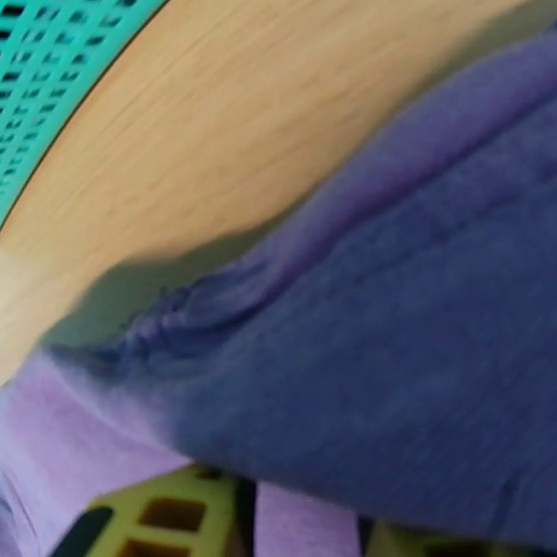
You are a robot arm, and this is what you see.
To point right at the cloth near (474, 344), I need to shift 0.03 m right and 0.03 m up.
